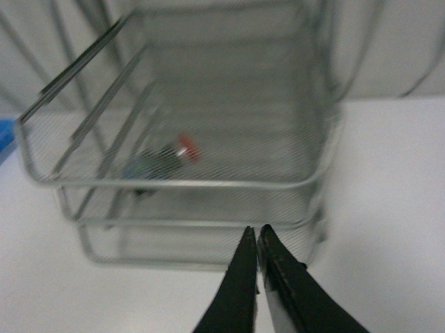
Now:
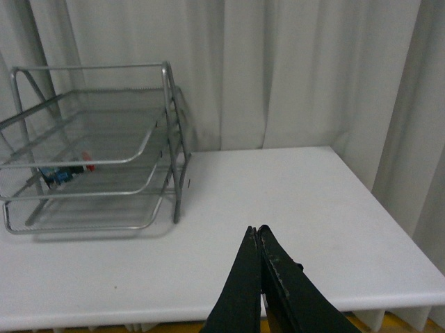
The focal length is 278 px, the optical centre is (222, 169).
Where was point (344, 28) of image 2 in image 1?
out of view
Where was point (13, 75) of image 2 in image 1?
out of view
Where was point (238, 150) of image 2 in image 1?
[380, 98]
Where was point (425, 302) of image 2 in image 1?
out of view
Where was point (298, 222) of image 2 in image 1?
out of view
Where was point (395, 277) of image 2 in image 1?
out of view
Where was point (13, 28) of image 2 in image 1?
out of view
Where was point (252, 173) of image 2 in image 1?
[417, 143]
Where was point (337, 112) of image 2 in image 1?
out of view
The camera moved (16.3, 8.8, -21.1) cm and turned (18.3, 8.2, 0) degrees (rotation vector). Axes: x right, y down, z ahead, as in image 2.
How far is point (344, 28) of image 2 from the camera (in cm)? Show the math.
In image 1: out of view, so can't triangulate
Depth ~ 61.0 cm
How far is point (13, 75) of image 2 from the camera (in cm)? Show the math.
In image 1: out of view, so can't triangulate
Depth ~ 51.6 cm
